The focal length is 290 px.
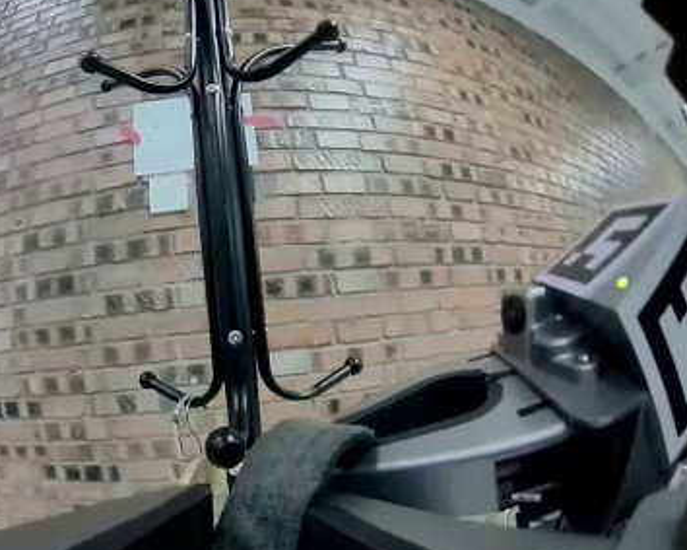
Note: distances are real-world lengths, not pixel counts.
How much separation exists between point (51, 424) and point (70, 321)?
27.2cm

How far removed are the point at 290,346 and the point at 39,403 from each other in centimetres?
64.3

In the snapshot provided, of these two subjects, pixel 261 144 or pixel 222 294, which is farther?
pixel 261 144

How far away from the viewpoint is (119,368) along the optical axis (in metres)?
0.493

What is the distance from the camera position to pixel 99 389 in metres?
0.465

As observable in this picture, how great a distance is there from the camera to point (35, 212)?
1.508 feet

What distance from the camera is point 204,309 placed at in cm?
59.0

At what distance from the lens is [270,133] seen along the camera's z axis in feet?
2.339

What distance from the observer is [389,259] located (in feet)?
2.567

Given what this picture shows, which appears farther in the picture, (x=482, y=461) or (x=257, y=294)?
(x=257, y=294)

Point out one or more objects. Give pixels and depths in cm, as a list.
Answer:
- strap [268, 525]: 7.4 cm

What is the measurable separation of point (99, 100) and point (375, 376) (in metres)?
1.011

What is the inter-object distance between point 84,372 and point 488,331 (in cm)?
110.0

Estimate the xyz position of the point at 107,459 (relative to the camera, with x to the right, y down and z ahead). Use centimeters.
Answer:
(-53.1, 42.5, 44.0)

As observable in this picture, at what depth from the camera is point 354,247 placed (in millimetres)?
749

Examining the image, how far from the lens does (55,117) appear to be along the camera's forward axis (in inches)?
19.90

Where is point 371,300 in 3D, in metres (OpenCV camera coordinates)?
(0.070, 0.061, 0.748)

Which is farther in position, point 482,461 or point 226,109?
point 226,109
